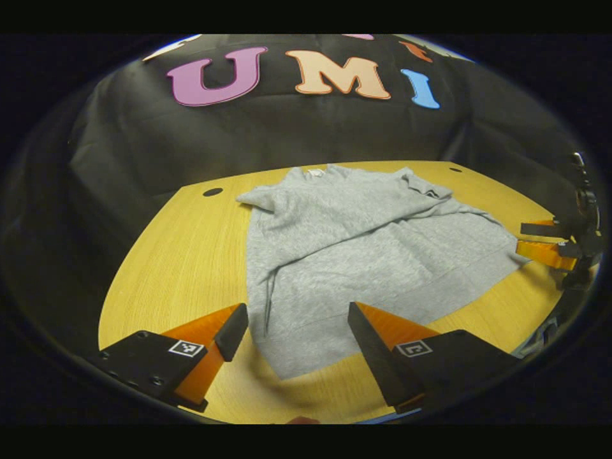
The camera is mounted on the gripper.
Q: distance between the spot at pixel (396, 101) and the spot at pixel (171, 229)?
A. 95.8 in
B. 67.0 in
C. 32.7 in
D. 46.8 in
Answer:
C.
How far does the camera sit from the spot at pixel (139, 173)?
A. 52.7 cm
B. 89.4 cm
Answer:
A.
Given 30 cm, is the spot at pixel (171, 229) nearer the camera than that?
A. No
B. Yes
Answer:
A.
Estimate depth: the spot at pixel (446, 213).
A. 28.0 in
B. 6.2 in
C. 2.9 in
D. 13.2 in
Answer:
D.
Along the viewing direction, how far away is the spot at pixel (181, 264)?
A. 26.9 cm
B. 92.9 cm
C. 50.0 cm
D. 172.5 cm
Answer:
A.
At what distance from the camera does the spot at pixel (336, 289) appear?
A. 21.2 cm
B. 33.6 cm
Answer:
A.
